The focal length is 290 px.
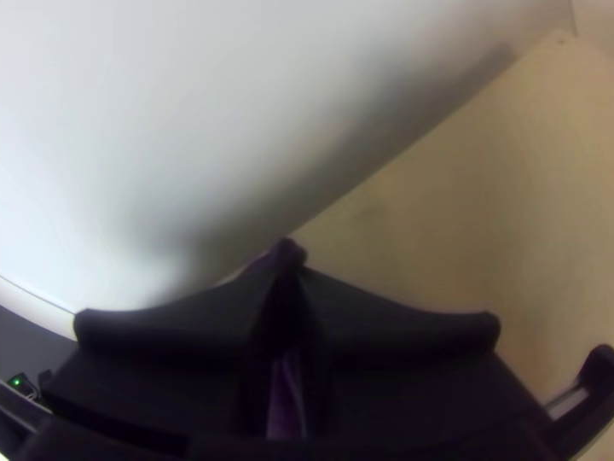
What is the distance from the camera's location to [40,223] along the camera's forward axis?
49.4 cm

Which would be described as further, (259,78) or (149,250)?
(149,250)

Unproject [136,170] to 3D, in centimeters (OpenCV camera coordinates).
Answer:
(-30.0, -10.0, 44.8)

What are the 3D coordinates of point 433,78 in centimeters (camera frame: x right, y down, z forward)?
(21.5, -24.4, 40.5)

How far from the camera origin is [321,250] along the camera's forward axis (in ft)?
0.986

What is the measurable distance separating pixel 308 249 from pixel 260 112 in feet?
0.759

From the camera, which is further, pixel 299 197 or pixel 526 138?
pixel 299 197

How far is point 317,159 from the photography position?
506 mm

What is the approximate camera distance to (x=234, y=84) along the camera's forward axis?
367 mm

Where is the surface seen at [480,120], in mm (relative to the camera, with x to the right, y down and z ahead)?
(165, -96, 225)

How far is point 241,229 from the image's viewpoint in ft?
2.031

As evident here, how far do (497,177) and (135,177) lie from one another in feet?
1.757

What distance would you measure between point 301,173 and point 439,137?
1.010ft

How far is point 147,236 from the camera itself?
0.592 m

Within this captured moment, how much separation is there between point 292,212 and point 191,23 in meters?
0.406

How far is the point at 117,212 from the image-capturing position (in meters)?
0.516

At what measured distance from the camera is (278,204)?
0.578 meters

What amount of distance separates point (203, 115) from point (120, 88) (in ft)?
0.455

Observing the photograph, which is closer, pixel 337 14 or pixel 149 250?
pixel 337 14

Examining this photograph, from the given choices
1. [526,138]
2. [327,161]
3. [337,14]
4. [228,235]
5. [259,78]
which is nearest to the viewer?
[526,138]

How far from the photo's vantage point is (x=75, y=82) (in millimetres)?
291

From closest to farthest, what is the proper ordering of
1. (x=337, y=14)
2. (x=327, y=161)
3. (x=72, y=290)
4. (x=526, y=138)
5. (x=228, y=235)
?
(x=526, y=138) < (x=337, y=14) < (x=327, y=161) < (x=228, y=235) < (x=72, y=290)

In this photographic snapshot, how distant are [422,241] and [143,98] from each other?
40.6 centimetres
